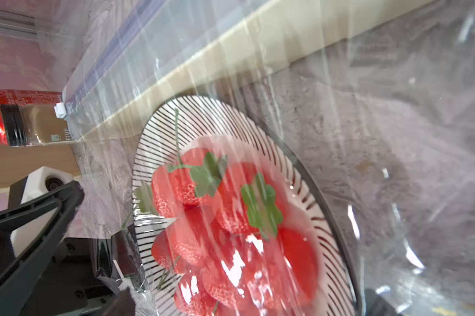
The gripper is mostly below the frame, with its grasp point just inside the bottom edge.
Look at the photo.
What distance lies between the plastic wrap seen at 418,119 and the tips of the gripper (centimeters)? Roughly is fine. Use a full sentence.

The plastic wrap seen at 418,119 lies roughly 10 cm from the fingertips.

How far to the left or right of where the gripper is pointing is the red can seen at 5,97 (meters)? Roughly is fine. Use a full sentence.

Laterally, the red can seen at 5,97 lies away from the gripper tips by 0.28 m left.

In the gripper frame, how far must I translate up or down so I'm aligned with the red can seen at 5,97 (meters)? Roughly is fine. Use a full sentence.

In the gripper frame, the vertical correction needed to align with the red can seen at 5,97 is 0.04 m up.

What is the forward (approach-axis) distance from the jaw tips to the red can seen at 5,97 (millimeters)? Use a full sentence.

The red can seen at 5,97 lies ahead of the gripper tips, along the gripper axis, by 211 mm.

